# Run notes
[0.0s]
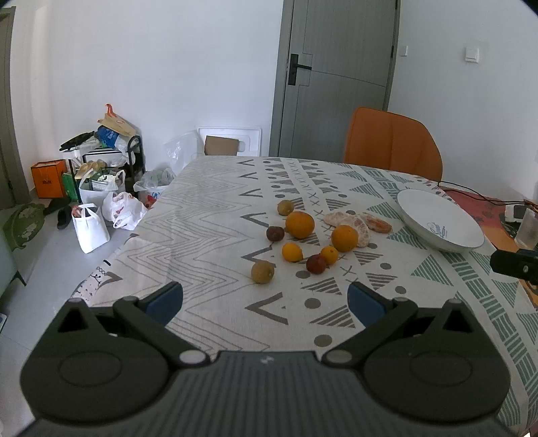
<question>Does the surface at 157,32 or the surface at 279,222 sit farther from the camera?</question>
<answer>surface at 157,32</answer>
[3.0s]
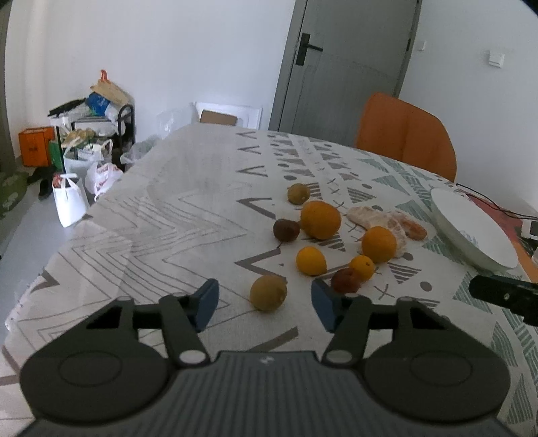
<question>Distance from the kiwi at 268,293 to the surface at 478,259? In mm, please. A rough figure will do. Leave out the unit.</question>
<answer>304</answer>
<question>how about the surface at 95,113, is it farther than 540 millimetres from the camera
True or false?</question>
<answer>true</answer>
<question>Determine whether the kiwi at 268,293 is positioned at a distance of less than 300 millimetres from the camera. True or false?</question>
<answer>true</answer>
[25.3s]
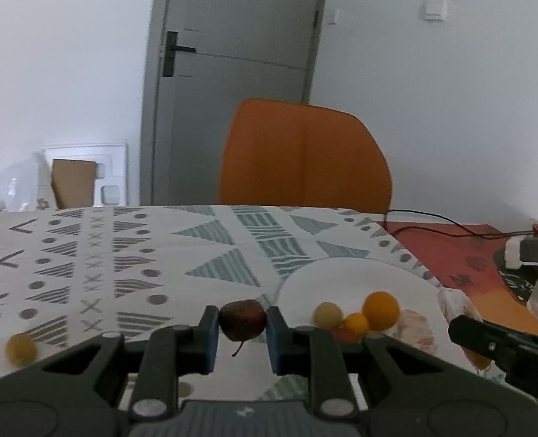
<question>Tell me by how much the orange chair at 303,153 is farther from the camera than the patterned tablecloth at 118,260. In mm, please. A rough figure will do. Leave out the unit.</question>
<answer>488</answer>
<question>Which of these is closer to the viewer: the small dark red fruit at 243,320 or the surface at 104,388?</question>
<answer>surface at 104,388</answer>
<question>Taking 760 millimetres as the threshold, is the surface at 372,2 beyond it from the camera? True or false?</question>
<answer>true</answer>
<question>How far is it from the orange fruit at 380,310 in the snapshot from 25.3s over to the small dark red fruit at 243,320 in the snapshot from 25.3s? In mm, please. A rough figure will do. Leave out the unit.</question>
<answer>196</answer>
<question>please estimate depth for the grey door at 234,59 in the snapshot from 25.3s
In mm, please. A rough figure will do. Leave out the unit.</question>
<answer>1500</answer>
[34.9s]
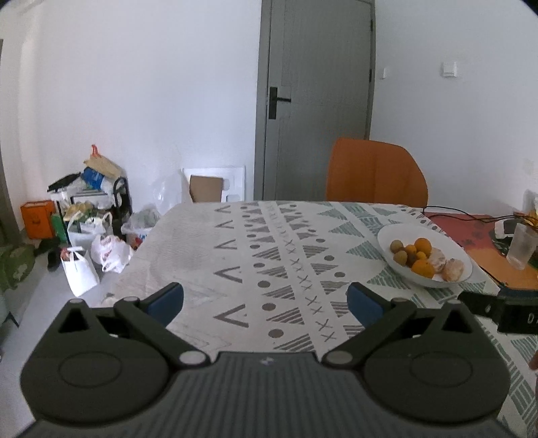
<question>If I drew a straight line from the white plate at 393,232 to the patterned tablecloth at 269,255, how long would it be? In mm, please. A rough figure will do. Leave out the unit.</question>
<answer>265</answer>
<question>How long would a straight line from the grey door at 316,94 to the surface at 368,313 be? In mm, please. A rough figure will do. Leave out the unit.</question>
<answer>1844</answer>
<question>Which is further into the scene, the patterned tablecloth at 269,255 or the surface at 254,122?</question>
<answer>surface at 254,122</answer>
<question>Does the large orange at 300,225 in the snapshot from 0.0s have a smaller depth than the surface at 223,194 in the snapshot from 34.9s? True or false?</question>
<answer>true</answer>
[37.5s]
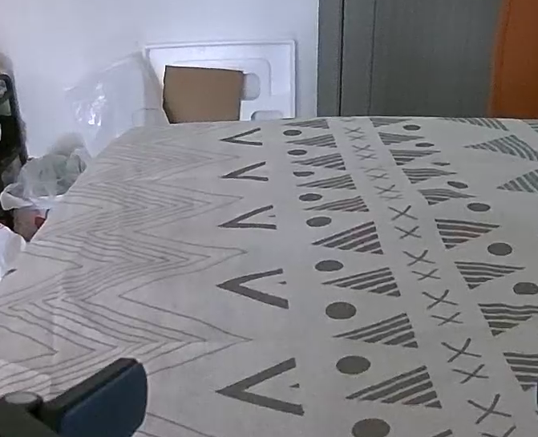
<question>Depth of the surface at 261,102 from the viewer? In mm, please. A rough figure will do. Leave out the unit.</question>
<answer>1852</answer>
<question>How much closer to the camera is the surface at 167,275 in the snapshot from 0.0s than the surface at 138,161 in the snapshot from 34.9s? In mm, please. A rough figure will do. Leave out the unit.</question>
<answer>1406</answer>
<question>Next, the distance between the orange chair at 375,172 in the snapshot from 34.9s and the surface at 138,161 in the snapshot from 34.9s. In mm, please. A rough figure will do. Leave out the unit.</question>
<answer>1629</answer>
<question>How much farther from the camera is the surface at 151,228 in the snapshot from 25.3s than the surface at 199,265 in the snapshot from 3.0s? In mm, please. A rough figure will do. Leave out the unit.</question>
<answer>201</answer>
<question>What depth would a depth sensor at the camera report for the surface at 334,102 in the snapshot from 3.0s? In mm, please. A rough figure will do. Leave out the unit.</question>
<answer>1570</answer>
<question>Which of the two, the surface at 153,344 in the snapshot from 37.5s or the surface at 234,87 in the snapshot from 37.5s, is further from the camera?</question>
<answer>surface at 234,87 in the snapshot from 37.5s</answer>
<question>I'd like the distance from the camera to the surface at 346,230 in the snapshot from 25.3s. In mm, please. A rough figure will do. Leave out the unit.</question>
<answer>502</answer>
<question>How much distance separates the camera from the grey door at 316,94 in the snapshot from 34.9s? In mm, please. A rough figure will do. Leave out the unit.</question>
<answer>1628</answer>
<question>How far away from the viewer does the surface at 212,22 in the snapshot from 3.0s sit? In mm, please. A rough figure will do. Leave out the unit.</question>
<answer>1194</answer>
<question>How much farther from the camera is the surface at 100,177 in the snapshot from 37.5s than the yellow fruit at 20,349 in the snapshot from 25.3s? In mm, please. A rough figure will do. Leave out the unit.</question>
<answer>366</answer>
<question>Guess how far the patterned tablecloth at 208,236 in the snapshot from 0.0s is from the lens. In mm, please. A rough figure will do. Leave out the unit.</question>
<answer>353</answer>
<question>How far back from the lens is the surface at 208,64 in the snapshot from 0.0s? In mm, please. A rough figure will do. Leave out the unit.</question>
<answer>1457</answer>
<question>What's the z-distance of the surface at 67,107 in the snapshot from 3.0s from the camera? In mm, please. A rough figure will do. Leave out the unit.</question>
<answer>1225</answer>
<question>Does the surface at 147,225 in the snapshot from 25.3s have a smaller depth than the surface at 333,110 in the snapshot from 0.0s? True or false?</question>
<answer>true</answer>
